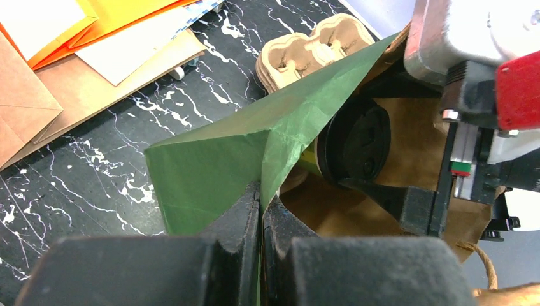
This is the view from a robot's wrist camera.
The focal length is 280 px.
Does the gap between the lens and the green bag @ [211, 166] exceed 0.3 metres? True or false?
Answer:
false
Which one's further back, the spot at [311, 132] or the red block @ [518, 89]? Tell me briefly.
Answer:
It would be the spot at [311, 132].
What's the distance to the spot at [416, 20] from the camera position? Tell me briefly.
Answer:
Maybe 0.101 metres.
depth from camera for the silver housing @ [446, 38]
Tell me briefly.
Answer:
0.079 metres, roughly.
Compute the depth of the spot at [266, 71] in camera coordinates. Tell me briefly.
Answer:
It's 0.396 metres away.
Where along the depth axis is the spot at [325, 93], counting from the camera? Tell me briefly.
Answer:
It's 0.120 metres away.
